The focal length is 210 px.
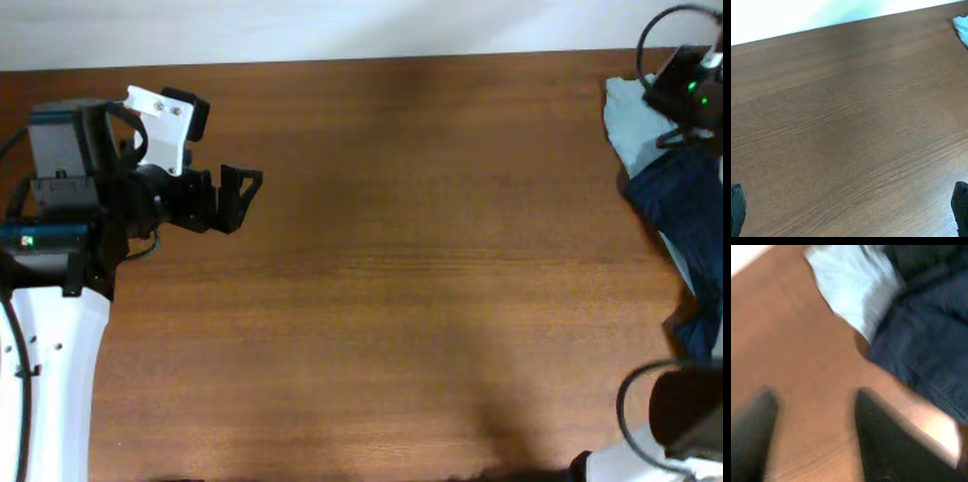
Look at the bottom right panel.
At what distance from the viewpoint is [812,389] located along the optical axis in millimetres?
388

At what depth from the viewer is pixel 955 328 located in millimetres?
307

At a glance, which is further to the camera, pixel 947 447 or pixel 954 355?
pixel 947 447

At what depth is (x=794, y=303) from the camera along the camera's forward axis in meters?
0.400

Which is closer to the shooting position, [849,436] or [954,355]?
[954,355]

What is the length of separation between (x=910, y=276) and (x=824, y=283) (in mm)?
143

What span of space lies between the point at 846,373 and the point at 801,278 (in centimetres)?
20.1

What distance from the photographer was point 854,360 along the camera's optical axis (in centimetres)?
39.1

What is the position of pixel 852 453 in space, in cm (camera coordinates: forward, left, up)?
(38.0, -0.4, -15.7)

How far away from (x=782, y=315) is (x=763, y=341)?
0.064 meters

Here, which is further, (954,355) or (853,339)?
(853,339)

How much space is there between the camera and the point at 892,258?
36.4cm

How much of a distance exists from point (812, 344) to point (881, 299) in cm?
14.3

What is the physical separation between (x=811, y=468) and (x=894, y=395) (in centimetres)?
19.7

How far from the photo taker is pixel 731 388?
0.390m

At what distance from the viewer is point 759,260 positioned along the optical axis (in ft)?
1.334

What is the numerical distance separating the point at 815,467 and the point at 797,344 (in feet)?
0.743

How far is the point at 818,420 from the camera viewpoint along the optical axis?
38.4 centimetres

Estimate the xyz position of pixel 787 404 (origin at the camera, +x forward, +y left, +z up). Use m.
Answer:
(0.387, 0.115, -0.076)

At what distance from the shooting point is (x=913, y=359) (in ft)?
1.085

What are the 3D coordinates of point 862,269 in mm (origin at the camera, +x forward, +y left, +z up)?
(375, -21, 162)
